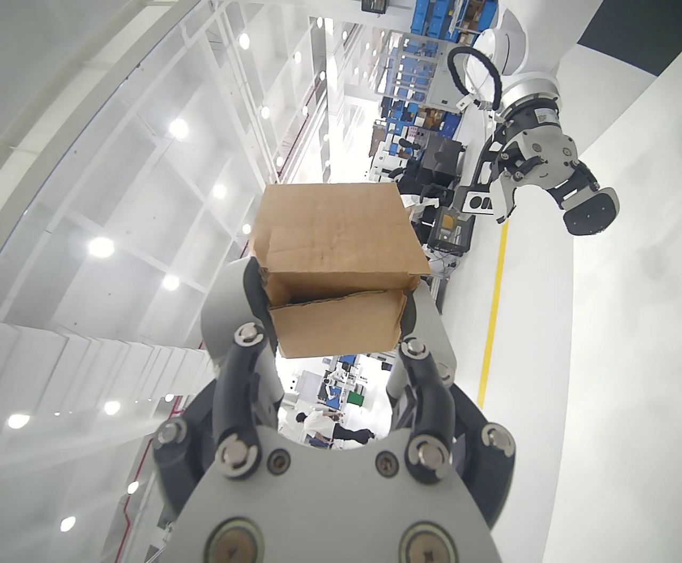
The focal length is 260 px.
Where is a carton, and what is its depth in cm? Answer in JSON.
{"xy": [339, 255], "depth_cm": 11.1}
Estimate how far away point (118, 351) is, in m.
5.537
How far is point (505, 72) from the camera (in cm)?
28.6
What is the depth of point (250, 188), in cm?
823.6
